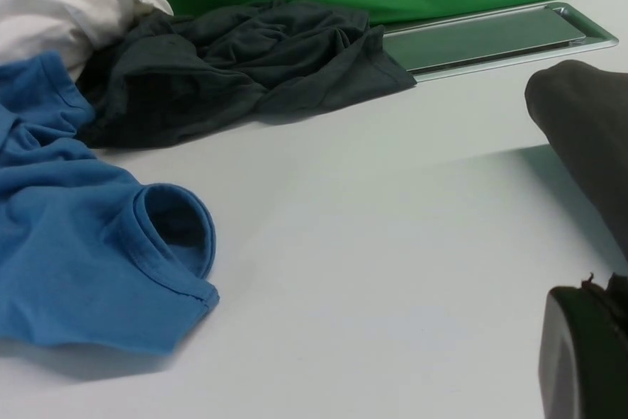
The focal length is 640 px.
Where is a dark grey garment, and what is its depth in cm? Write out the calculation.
Location: (240, 71)
Endpoints: (84, 96), (382, 31)
Span in pixels = √((382 - 84)² + (96 - 31)²) = 305 px
Actual span ≈ 24.4 cm
Depth = focal length · actual span / span in pixels = 640 · 24.4 / 305 = 51.2 cm
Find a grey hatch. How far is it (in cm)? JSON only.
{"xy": [488, 40], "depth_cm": 59.0}
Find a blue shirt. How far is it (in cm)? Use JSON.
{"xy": [42, 235], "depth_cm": 34.6}
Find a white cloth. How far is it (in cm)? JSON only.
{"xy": [7, 8], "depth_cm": 46.4}
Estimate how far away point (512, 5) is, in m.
0.649
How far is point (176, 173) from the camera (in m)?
0.463
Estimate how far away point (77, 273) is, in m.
0.333
